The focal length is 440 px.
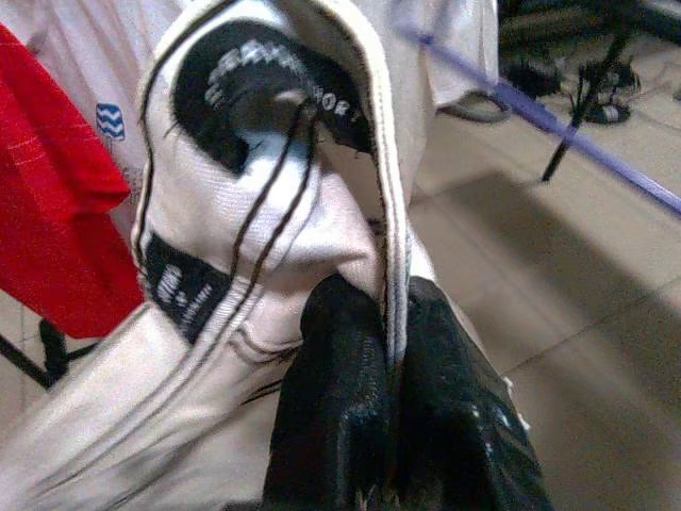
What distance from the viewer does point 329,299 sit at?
7.6cm

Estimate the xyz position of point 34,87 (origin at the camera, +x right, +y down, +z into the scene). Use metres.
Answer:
(-0.286, -0.158, 0.390)

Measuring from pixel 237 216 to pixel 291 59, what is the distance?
0.030 meters

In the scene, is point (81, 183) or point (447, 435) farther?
point (81, 183)

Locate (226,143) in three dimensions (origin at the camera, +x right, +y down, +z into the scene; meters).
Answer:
(-0.021, -0.021, 0.077)

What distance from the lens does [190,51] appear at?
70 mm

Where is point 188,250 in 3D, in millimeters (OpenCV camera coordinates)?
(-36, -2, 99)

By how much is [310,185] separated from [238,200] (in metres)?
0.014

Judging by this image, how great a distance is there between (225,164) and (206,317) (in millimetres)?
42

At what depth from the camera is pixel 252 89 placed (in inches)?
2.91

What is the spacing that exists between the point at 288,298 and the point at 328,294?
2.3cm

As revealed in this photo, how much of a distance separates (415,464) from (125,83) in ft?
1.734

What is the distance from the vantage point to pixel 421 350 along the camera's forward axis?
6.5 centimetres

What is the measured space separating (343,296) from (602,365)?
0.995 metres

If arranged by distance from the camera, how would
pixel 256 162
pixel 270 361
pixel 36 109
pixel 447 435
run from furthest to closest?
1. pixel 36 109
2. pixel 270 361
3. pixel 256 162
4. pixel 447 435

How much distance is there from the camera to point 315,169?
84mm

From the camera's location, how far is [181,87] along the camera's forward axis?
0.239 ft

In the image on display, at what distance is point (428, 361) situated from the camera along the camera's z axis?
0.063 metres

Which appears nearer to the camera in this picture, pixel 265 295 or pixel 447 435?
pixel 447 435

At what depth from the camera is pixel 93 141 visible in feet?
1.469

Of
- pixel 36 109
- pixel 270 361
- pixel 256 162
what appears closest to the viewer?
pixel 256 162

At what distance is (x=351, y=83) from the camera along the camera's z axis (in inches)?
2.72

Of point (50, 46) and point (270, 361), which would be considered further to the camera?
point (50, 46)
